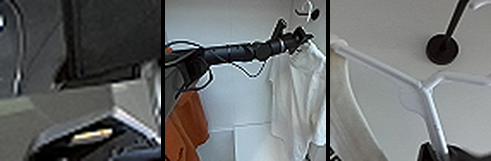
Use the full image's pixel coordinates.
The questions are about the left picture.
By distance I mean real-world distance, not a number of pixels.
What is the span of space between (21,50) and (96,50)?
0.165 metres

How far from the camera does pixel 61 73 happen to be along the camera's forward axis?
49.1cm

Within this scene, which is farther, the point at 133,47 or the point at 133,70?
the point at 133,47

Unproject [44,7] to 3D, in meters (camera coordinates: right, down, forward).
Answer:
(-0.074, -0.155, 0.541)

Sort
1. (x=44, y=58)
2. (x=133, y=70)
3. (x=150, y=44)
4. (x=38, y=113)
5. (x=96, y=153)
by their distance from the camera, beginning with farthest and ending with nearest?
(x=44, y=58), (x=150, y=44), (x=133, y=70), (x=96, y=153), (x=38, y=113)

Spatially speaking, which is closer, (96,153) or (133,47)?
(96,153)

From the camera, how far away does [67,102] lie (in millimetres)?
191

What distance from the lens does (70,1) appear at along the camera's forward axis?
0.539 metres

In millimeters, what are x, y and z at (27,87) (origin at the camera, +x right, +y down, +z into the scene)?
(-105, 14, 543)

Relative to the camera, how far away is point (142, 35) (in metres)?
0.449

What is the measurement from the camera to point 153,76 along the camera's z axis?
324mm

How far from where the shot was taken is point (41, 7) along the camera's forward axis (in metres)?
0.546

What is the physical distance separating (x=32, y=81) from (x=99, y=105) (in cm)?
32.9

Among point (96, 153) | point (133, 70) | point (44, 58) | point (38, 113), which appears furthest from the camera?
point (44, 58)

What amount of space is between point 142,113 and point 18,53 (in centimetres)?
35.9

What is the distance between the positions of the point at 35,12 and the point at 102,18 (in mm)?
146

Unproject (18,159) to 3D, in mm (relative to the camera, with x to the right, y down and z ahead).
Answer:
(-31, 41, 143)

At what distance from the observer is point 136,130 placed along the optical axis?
283mm

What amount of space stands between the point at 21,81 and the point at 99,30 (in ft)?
0.637

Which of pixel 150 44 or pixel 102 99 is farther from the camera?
pixel 150 44

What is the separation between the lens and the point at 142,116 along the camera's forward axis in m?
0.282

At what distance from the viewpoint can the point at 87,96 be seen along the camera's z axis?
215 mm

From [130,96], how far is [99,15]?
27.9cm
